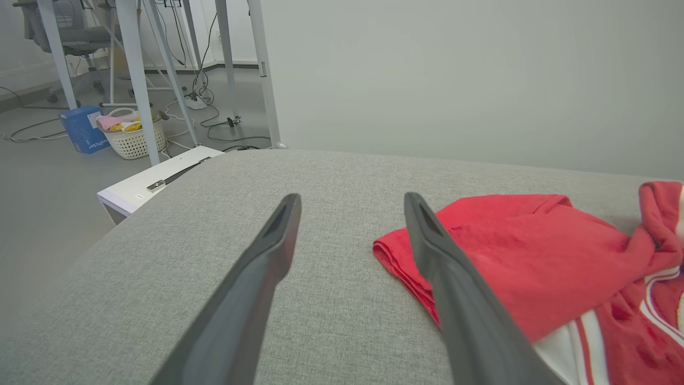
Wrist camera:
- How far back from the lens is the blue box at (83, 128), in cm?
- 118.3 cm
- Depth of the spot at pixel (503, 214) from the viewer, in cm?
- 25.1 cm
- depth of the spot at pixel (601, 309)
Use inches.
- 6.0 in
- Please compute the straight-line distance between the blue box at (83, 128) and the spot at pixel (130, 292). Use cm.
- 146.5 cm
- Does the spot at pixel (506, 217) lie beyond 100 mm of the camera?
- Yes
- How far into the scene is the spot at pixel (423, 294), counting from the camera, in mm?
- 201 mm
